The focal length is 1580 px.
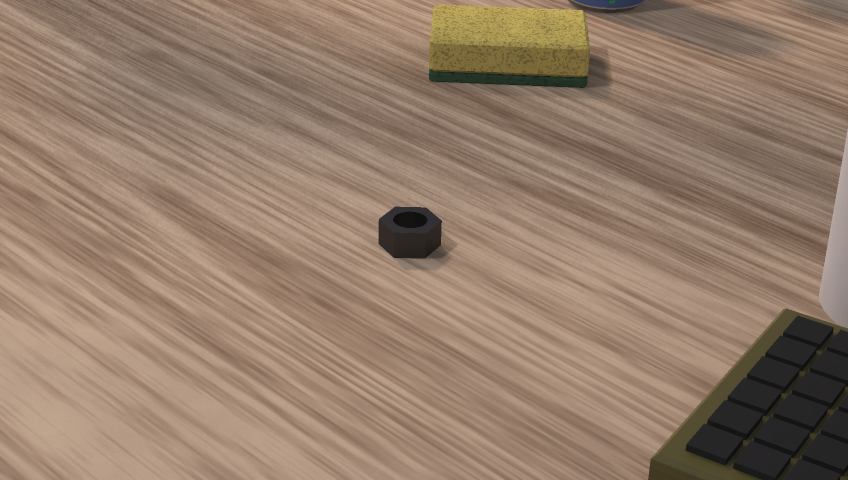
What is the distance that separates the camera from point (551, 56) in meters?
0.904

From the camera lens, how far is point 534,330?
0.683 metres

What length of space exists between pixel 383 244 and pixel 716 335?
0.162m

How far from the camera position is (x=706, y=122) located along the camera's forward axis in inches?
34.51

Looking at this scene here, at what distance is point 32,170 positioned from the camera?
803 millimetres

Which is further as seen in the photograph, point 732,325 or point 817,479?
point 732,325

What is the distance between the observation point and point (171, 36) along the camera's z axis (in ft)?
3.169

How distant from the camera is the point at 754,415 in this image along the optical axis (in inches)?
23.72

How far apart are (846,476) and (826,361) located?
0.236 feet

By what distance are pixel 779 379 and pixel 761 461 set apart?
0.057 m

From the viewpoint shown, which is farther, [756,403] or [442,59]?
[442,59]

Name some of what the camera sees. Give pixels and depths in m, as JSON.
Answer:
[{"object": "nut", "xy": [410, 232], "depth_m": 0.729}]

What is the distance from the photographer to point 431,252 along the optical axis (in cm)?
73.9

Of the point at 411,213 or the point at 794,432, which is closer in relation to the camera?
the point at 794,432

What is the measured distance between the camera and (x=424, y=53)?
953 millimetres

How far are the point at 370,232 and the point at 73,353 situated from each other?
16.4cm

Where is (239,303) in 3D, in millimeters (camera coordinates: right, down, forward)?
(-82, 28, 696)

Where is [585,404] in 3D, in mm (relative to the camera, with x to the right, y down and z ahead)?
(65, 66, 635)
